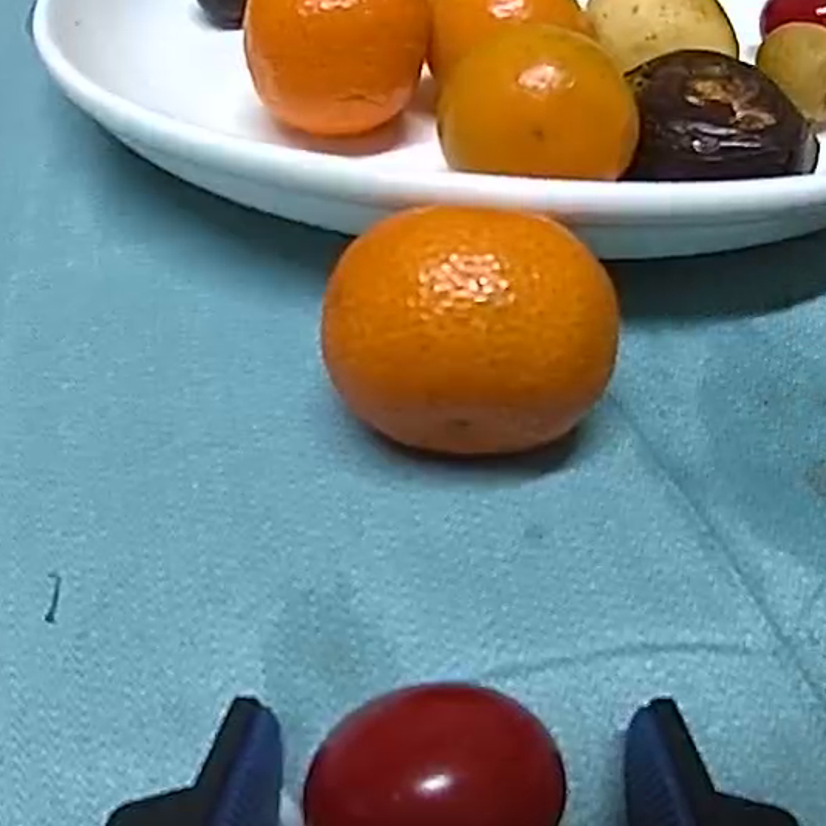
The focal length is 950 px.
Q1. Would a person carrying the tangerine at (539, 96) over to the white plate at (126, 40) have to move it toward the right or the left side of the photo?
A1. left

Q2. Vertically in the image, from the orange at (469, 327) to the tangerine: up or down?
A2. up

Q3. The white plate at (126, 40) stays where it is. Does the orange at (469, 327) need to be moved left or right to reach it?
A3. left

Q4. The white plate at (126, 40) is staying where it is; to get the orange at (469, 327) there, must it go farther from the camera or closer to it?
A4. farther

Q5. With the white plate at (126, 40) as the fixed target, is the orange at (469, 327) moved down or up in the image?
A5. up

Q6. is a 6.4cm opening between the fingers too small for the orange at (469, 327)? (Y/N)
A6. N

